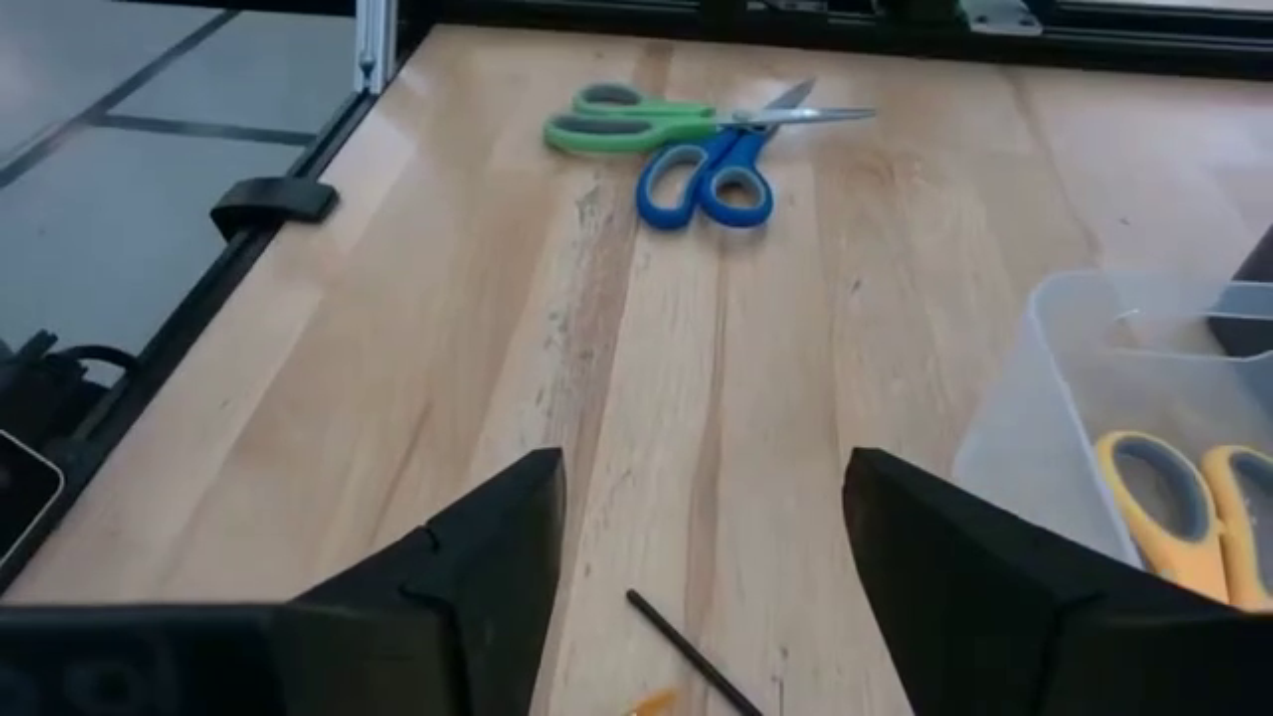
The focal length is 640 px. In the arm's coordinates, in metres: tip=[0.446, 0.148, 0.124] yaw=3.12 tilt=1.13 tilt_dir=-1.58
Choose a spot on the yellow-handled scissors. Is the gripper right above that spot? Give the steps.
Yellow-handled scissors: pixel (1200, 553)
Going straight down, the gripper lands at: (686, 689)
Error right in the picture: about 0.170 m
Error up in the picture: about 0.037 m
Picture right, in the arm's axes = (cos(yaw), sin(yaw)) = (cos(3.12), sin(3.12)) = (-1.000, 0.022)
Picture up, in the arm's axes = (-sin(yaw), cos(yaw)) = (-0.022, -1.000)
Move = error right * picture right + error up * picture up = 0.170 * (-1.000, 0.022) + 0.037 * (-0.022, -1.000) = (-0.171, -0.033) m
Target = tip + move = (0.446, 0.148) + (-0.171, -0.033) = (0.275, 0.115) m
Length of the move = sqrt((-0.171)^2 + (-0.033)^2) = 0.174 m
Lined up (within 0.02 m)? 0.174 >= 0.02, so no
